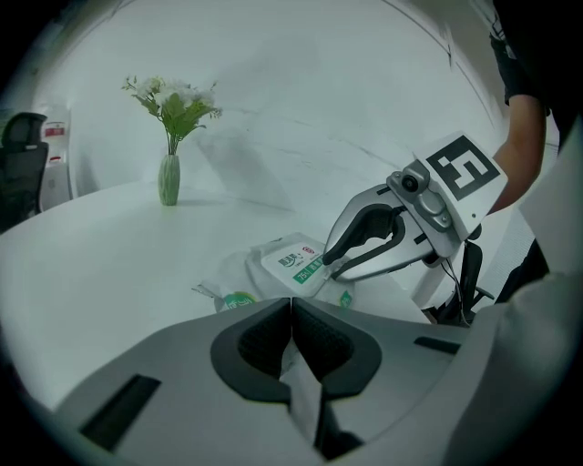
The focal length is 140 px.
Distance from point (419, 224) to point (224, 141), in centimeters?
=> 59.3 cm
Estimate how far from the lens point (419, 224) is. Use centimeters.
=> 11.0 cm
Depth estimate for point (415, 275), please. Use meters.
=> 0.824 m
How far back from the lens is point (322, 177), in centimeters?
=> 51.0 cm
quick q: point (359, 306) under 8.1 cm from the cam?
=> no
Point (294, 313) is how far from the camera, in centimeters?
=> 9.7 cm
